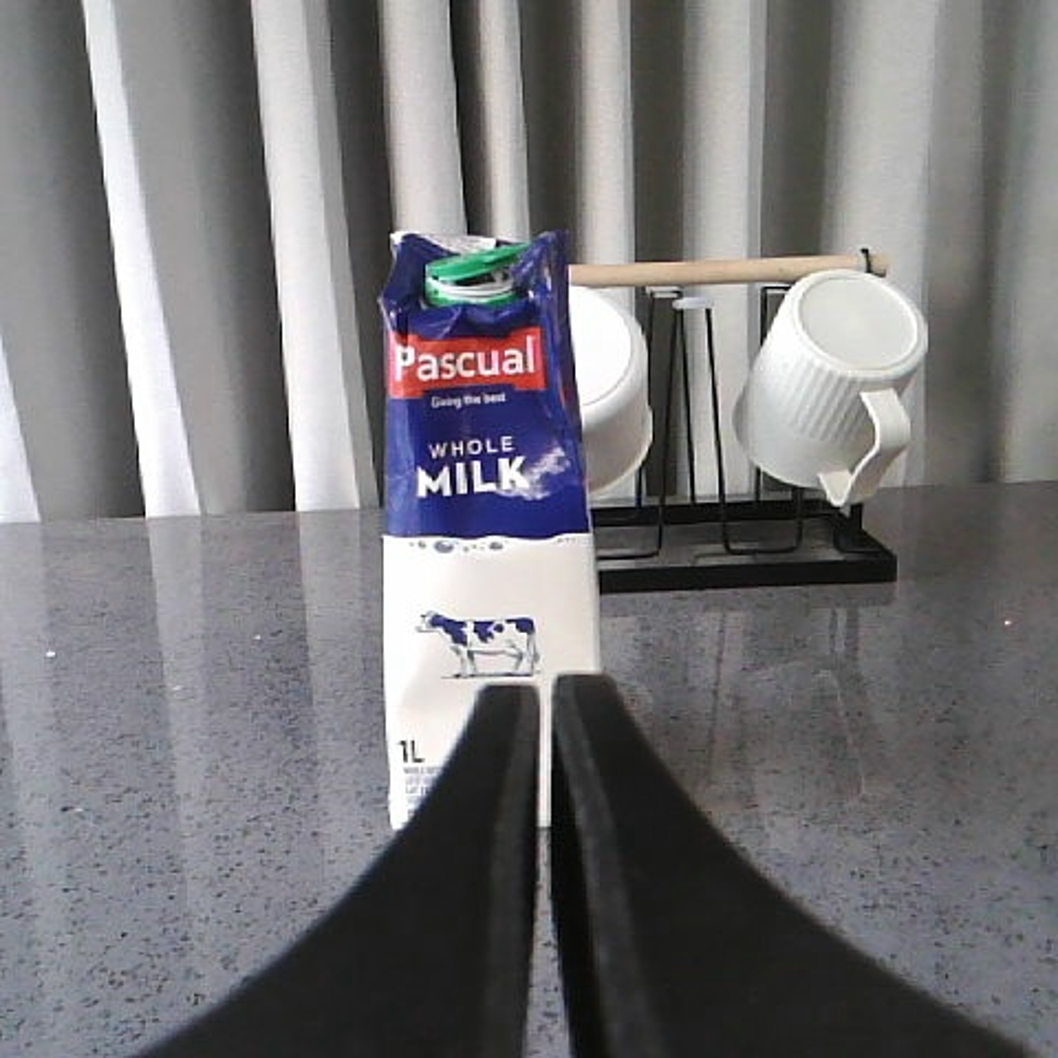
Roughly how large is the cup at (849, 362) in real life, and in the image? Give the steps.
Physical span ≈ 11.7 cm
Opposite edges: (792, 483), (888, 282)
Span in pixels = √((888 − 792)² + (483 − 282)²) = 223 px
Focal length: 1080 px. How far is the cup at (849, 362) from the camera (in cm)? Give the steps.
Distance = focal length × physical span / span in pixels = 1080 × 11.7 / 223 = 56.7 cm
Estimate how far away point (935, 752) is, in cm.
42.0
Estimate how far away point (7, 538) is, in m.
0.727
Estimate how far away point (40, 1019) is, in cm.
29.5
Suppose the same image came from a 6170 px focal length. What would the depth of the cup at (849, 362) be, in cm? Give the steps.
Distance = focal length × physical span / span in pixels = 6170 × 11.7 / 223 = 323.7 cm
